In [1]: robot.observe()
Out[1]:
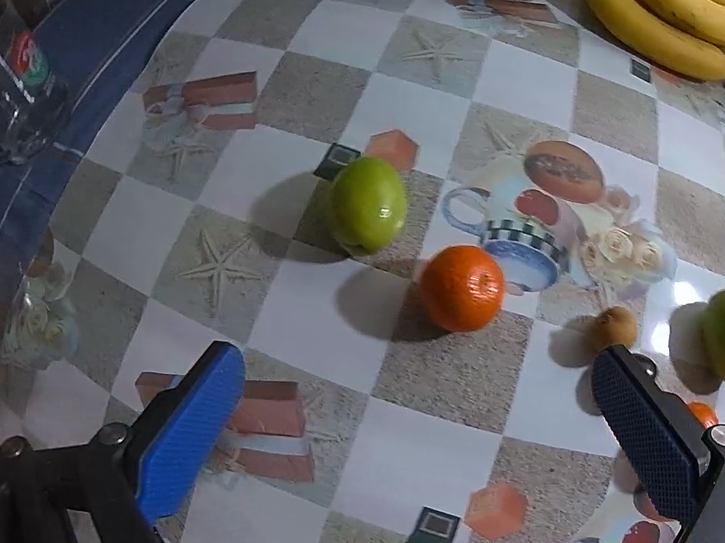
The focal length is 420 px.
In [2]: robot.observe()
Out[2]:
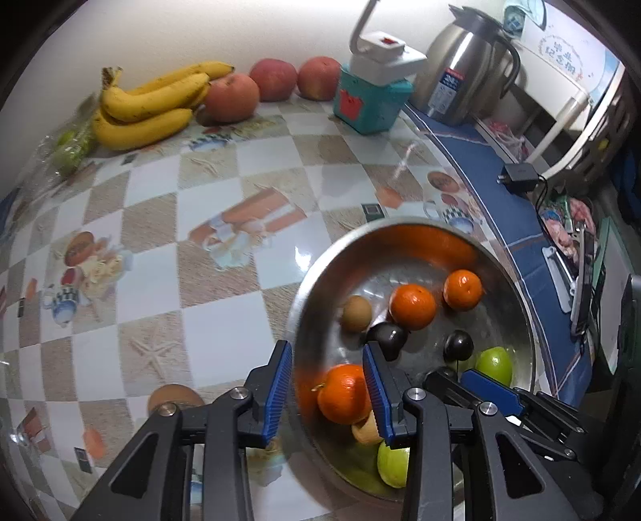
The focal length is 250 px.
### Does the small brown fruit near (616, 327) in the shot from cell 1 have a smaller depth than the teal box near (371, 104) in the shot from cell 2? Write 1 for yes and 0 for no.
1

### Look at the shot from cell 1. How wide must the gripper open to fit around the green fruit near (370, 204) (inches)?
1.5 inches.

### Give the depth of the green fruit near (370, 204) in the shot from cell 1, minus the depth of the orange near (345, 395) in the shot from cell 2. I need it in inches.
2.2 inches.

